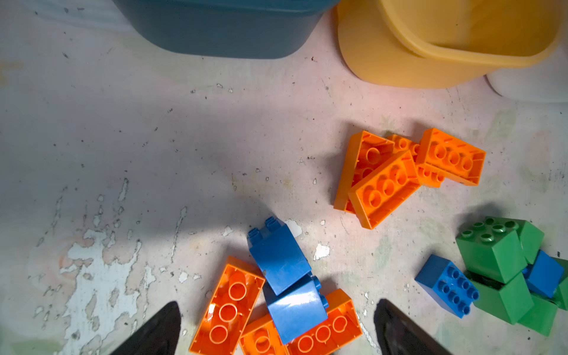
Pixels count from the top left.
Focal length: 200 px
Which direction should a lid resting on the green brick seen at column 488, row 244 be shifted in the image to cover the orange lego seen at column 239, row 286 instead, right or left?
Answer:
Left.
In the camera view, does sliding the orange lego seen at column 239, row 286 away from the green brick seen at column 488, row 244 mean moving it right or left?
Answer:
Left.
